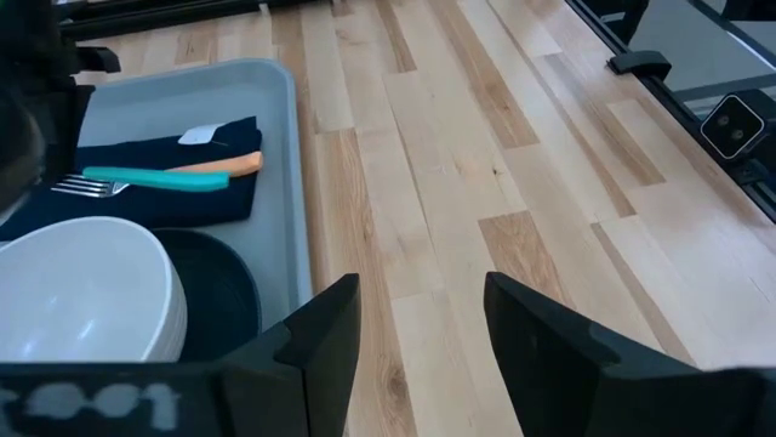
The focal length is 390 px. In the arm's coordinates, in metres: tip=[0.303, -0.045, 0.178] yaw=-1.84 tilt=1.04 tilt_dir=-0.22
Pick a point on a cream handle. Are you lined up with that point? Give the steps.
Cream handle: pixel (240, 165)
Going straight down, the gripper lands at: (428, 434)
Offset right in the image ≈ -0.163 m
Offset up in the image ≈ 0.219 m
Image right, in the arm's axes = (cos(yaw), sin(yaw)) = (cos(-1.84), sin(-1.84)) = (-0.266, -0.964)
Image up, in the arm's axes = (-sin(yaw), cos(yaw)) = (0.964, -0.266)
Move = offset right * image right + offset up * image up = -0.163 * (-0.266, -0.964) + 0.219 * (0.964, -0.266) = (0.254, 0.099) m
Goal = tip + move = (0.303, -0.045) + (0.254, 0.099) = (0.557, 0.054) m
Distance to move = sqrt(0.254^2 + 0.099^2) = 0.273 m
Lined up (within 0.02 m)? 0.273 >= 0.02, so no
